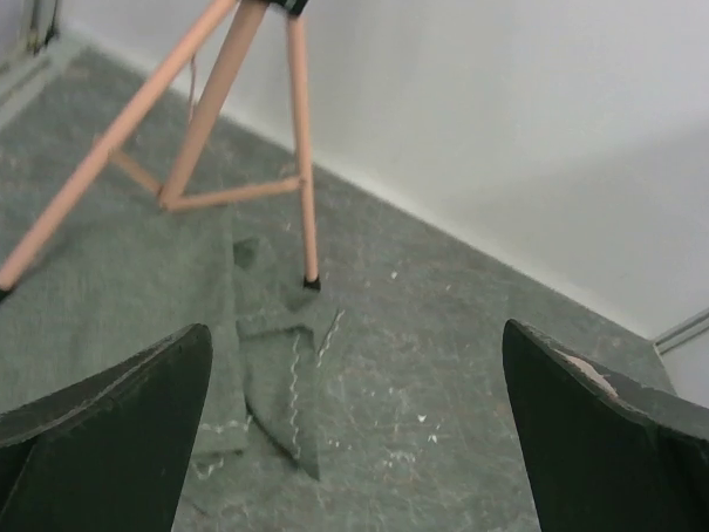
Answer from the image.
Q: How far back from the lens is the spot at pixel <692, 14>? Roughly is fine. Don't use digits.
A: sixty-one centimetres
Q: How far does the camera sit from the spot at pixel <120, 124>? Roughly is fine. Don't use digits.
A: thirty-five centimetres
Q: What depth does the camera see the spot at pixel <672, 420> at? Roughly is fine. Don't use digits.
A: eight centimetres
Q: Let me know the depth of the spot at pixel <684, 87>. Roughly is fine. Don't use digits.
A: sixty-seven centimetres
